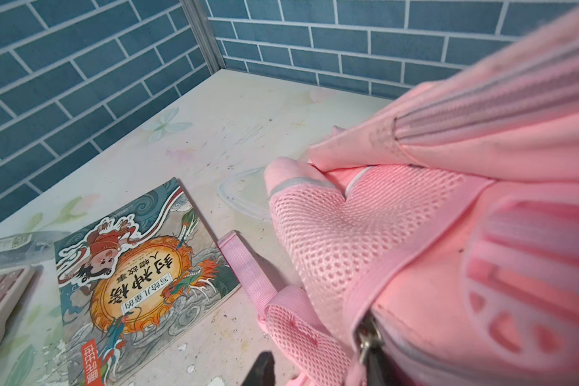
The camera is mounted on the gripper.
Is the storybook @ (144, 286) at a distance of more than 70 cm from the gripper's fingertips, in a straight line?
no
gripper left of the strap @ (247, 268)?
no
